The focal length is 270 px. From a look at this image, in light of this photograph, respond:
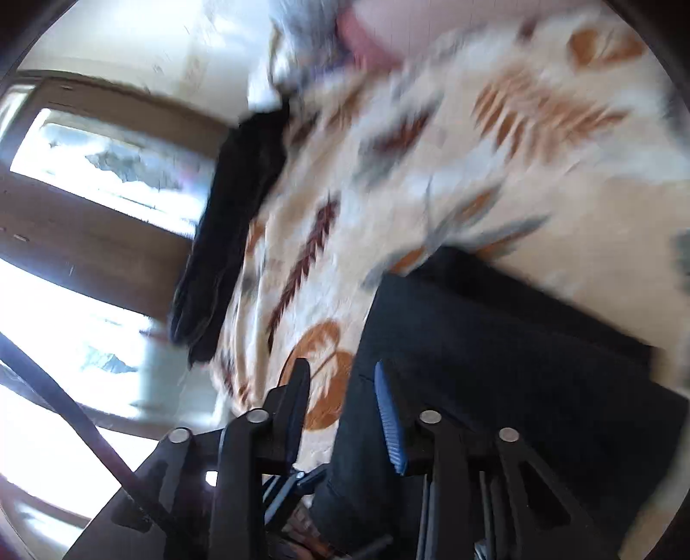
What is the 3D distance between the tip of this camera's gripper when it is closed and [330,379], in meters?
0.130

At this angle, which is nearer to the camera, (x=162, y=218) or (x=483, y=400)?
(x=483, y=400)

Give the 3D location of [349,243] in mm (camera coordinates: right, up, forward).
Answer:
(10, 59, 297)

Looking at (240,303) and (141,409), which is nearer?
(240,303)

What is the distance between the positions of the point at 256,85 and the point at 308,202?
0.525 metres

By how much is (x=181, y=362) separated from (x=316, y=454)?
1153mm

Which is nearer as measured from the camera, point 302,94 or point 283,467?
point 283,467

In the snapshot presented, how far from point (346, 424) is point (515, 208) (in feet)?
0.636

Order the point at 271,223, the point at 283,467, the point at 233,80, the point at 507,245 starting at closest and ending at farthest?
the point at 283,467 → the point at 507,245 → the point at 271,223 → the point at 233,80

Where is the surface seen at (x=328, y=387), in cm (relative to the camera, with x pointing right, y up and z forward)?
(-1.2, -9.0, 24.9)

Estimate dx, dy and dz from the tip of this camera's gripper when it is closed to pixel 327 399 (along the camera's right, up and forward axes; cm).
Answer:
(-1.4, -6.5, 11.5)

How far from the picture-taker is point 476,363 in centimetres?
12.4

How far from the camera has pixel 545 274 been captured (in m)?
0.130

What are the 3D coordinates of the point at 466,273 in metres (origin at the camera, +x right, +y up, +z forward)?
(0.081, 0.015, 0.156)

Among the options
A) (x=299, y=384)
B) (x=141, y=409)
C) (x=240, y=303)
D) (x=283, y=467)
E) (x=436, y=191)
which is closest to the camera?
(x=283, y=467)

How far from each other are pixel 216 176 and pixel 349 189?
39.1cm

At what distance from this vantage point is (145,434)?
3.156 ft

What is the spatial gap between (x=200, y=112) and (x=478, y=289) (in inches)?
55.79

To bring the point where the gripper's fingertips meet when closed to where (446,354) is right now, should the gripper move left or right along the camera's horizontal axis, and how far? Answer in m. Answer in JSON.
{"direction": "right", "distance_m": 0.057}

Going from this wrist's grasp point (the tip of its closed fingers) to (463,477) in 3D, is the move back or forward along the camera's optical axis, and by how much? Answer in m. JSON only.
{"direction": "back", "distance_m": 0.080}

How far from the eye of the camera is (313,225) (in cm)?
37.6

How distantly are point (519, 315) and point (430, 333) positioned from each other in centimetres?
5.6

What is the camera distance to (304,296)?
1.108ft

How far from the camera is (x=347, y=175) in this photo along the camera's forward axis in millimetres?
353

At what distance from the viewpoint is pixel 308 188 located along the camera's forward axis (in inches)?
16.19

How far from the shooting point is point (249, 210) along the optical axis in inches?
23.15

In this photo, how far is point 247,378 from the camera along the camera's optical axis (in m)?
0.377
